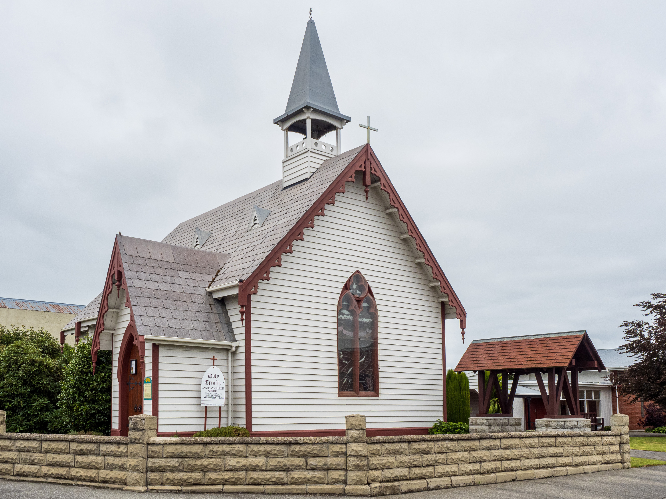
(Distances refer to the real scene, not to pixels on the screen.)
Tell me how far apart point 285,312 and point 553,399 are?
29.9 feet

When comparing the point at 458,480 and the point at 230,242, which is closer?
the point at 458,480

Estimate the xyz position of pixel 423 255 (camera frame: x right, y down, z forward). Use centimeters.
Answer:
(302, 21, 2142)

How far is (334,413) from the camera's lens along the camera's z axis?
1844 cm

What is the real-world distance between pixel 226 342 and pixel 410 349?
6.77 m

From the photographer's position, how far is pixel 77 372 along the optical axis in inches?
780

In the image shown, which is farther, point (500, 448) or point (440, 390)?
point (440, 390)

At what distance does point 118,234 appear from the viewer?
60.0ft

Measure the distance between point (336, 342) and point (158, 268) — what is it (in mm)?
5569

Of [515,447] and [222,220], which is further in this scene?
[222,220]

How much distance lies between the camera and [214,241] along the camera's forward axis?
23969 mm

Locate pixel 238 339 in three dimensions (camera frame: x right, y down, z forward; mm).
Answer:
(-2547, 2440, 17375)

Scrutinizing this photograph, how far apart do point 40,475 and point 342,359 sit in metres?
8.65

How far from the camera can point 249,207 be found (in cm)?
2514

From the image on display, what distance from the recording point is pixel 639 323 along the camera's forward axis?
36.8 m

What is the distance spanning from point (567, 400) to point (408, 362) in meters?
5.58

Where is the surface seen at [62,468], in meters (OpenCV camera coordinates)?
(-5.66, 4.58, 13.47)

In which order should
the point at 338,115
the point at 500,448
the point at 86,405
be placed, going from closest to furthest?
1. the point at 500,448
2. the point at 86,405
3. the point at 338,115

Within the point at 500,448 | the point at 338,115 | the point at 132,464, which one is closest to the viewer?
the point at 132,464

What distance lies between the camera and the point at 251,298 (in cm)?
1731

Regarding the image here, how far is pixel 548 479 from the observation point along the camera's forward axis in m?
15.8

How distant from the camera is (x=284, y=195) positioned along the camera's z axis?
22203 millimetres

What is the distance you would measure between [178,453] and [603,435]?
12.3 metres
